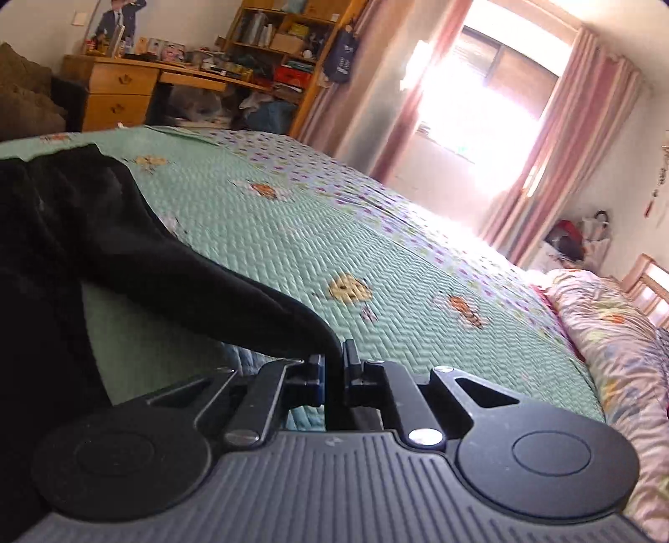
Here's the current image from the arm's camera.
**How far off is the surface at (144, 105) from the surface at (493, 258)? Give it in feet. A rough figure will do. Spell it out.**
Six feet.

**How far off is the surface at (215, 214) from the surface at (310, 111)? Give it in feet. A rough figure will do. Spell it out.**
Six feet.

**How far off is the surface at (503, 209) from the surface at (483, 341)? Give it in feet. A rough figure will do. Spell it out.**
Six feet.

